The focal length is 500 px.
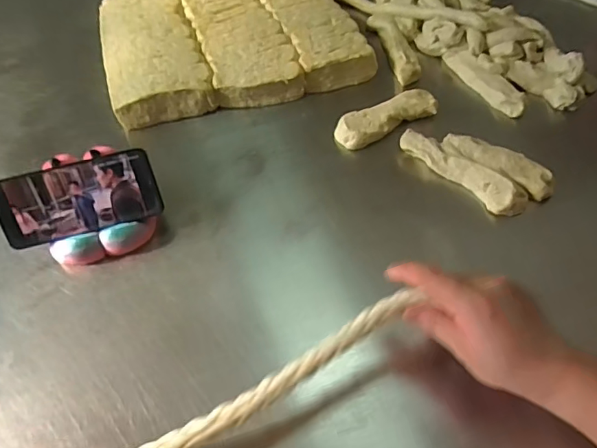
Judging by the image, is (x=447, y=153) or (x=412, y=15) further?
(x=412, y=15)

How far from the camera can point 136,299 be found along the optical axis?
0.536 meters

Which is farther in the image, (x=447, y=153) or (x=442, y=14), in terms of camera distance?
(x=442, y=14)

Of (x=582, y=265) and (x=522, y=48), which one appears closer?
(x=522, y=48)

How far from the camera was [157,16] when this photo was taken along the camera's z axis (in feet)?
2.448

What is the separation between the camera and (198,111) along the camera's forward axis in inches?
27.22

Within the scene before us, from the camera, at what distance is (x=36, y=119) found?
0.711 m

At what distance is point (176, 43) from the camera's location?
0.712 m

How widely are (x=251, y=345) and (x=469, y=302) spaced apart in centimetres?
22.2

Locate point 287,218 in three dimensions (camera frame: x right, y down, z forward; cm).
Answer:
(-1.2, -0.6, 58.9)

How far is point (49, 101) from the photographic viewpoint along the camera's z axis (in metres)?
0.731

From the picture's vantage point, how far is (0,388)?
0.492 metres

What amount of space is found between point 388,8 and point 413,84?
6.04 inches

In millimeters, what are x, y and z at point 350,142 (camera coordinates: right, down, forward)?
(67, -106, 644)

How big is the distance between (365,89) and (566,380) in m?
0.521

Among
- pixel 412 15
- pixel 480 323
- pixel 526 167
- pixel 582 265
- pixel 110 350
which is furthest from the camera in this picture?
pixel 582 265

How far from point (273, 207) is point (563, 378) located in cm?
35.5

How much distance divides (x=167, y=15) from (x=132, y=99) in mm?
164

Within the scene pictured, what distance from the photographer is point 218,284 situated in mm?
543

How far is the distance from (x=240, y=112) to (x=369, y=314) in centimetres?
39.6

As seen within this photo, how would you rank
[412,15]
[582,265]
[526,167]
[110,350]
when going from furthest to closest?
1. [582,265]
2. [412,15]
3. [526,167]
4. [110,350]

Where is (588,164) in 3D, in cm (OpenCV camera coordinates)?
(89.0, -18.3, 147.2)

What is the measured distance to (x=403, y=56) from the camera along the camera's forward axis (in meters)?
0.718
